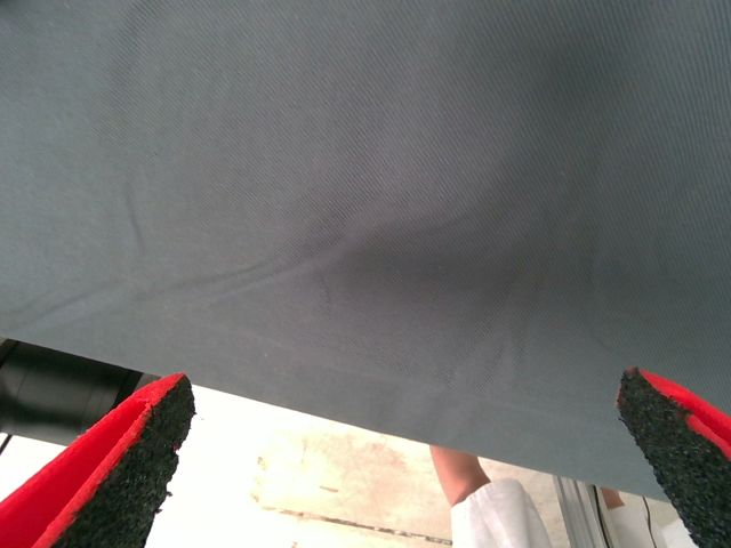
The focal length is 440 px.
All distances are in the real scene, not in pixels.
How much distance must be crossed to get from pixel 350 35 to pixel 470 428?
0.643 ft

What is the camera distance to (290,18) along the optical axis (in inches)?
4.88

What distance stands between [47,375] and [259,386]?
0.361 m

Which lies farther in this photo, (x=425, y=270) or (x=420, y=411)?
(x=420, y=411)

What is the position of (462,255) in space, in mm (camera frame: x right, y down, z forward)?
(36, -10, 169)

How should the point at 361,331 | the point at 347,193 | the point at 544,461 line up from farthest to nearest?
the point at 544,461 > the point at 361,331 > the point at 347,193

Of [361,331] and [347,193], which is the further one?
[361,331]

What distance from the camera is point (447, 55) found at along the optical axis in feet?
0.417

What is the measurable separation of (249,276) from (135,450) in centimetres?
11.5

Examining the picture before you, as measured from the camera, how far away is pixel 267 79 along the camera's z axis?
134 mm

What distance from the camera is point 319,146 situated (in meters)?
0.146

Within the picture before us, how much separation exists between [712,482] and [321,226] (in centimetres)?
13.1

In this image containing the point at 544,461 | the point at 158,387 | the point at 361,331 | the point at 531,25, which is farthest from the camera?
the point at 544,461

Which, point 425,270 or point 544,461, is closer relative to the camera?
point 425,270

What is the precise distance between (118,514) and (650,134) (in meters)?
0.166

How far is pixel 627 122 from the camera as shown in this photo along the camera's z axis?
13.5 centimetres

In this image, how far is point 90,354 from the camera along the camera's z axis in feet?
0.719

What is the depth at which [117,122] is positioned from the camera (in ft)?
0.478

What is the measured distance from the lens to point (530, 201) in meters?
0.153

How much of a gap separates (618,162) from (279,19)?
11.4cm

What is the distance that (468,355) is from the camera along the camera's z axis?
0.203 metres

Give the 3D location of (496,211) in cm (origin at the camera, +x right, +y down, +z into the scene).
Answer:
(4.6, -2.5, 15.6)

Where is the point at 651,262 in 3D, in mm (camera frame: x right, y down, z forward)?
(107, -8, 165)
